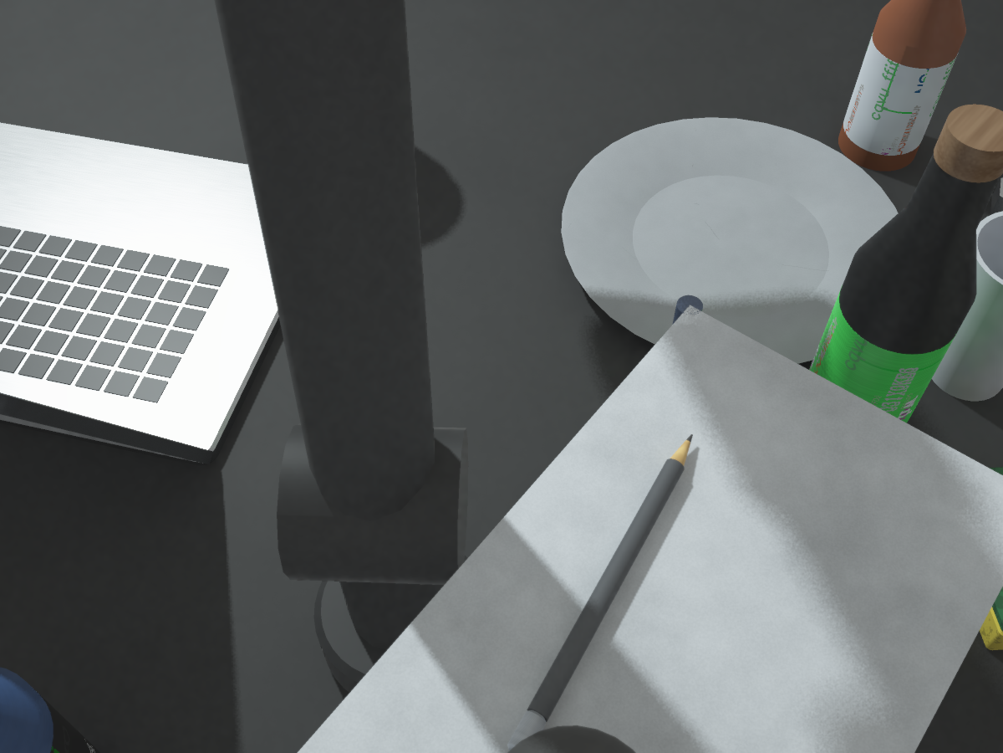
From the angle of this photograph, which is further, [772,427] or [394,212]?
[772,427]

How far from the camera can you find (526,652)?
366mm

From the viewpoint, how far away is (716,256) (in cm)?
69.7

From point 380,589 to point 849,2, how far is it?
69.0 cm

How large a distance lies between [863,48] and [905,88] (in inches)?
6.46

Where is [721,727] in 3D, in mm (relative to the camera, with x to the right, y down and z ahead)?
(75, 119, 350)

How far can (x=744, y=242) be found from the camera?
70.5 cm

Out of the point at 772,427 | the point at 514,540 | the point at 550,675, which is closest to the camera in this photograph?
the point at 550,675

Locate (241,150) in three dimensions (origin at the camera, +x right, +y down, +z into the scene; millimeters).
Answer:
(-194, -168, 769)

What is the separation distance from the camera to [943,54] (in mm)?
674

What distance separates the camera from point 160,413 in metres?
0.61

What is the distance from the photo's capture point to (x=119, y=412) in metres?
0.61

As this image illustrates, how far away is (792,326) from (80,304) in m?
0.46

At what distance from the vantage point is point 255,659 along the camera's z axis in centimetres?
53.5

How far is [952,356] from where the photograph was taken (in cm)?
61.0

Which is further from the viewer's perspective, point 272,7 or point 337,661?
point 337,661

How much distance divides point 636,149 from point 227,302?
0.31 m
